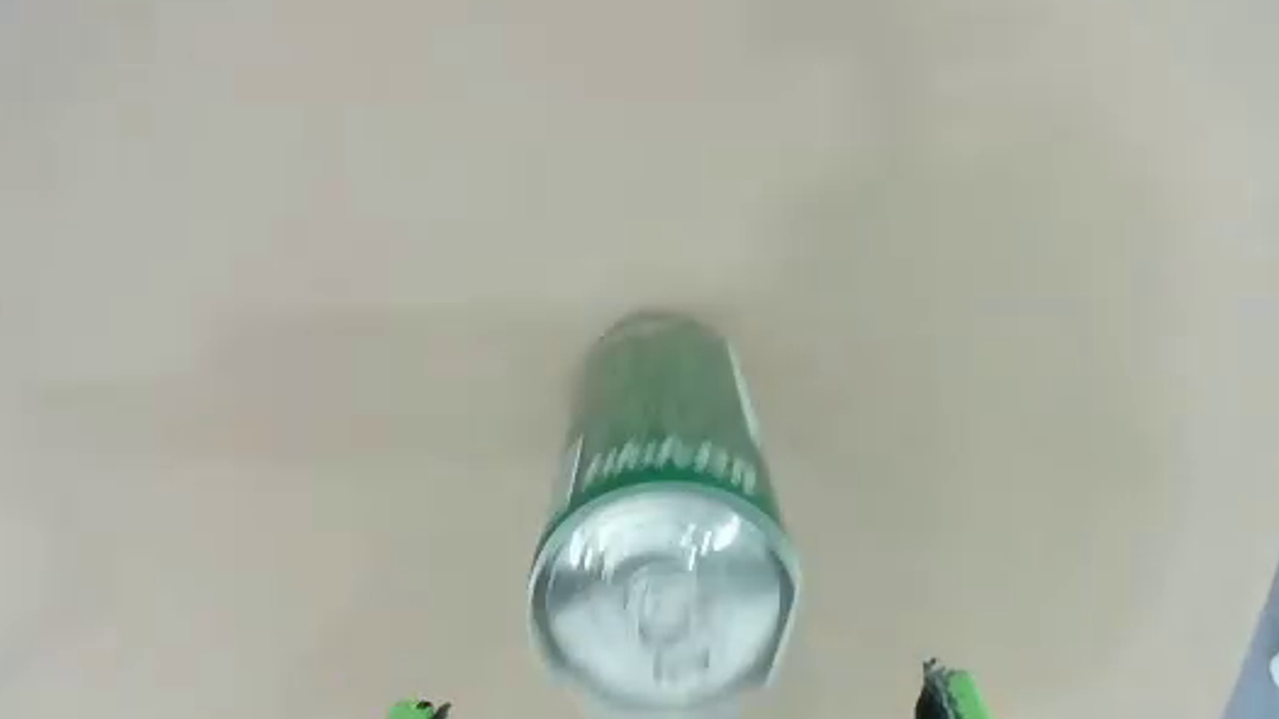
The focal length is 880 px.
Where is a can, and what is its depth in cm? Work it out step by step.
Location: (654, 525)
Opposite edges: (562, 490), (789, 547)
Size in pixels = √((789 − 562)² + (547 − 490)²) = 234 px
Real size ≈ 4.4 cm
Depth = focal length × real size ÷ size in pixels = 880 × 4.4 ÷ 234 = 16.5 cm
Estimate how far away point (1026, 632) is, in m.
0.33
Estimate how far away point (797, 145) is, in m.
0.25
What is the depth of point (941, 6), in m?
0.23
